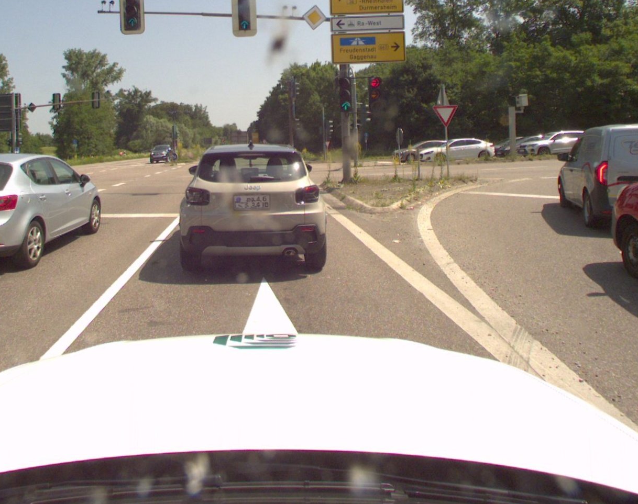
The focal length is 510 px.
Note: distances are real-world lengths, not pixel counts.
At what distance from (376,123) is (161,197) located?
48105mm

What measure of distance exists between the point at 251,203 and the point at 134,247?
8.91 ft

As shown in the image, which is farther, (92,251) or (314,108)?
(314,108)

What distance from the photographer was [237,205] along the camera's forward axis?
18.5 feet

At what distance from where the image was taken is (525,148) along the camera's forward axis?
107 ft

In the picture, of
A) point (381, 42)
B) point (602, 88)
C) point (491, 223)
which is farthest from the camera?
point (602, 88)

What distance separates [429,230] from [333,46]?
917 centimetres

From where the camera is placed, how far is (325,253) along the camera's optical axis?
5880 mm

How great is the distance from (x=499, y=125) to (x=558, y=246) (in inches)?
1978

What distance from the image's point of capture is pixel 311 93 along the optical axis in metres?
68.4

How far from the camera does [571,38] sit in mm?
59618

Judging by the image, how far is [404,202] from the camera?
39.9 ft

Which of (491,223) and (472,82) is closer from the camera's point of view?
(491,223)

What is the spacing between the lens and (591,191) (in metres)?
9.35

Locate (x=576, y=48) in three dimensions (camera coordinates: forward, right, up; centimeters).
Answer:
(5080, 2502, 1983)

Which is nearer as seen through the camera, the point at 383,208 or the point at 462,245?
the point at 462,245

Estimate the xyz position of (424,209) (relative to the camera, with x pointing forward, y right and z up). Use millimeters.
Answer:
(11618, 2221, 978)

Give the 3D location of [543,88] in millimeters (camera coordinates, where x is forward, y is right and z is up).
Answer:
(47947, 20410, 15024)

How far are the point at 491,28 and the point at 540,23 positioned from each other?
48.5ft

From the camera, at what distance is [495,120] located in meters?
53.8

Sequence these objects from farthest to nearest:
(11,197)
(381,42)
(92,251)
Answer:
(381,42)
(92,251)
(11,197)

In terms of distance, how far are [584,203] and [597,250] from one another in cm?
254

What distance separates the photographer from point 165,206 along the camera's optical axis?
12.4 metres
